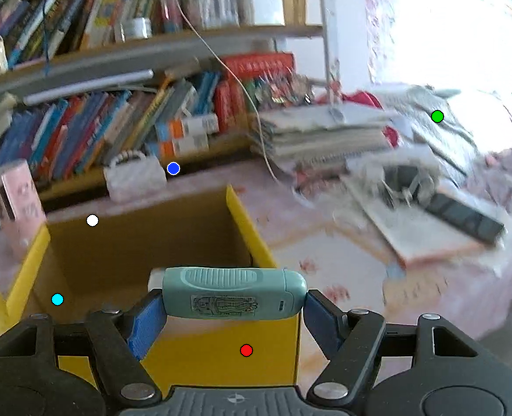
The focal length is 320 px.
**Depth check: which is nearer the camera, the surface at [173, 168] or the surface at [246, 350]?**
surface at [246, 350]

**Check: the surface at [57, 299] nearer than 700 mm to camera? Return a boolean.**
true

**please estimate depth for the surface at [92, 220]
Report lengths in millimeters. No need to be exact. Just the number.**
355

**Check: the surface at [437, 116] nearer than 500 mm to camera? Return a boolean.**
false

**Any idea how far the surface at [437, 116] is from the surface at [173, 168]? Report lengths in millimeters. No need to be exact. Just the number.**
1059

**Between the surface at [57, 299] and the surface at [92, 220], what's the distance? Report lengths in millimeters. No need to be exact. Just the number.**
107

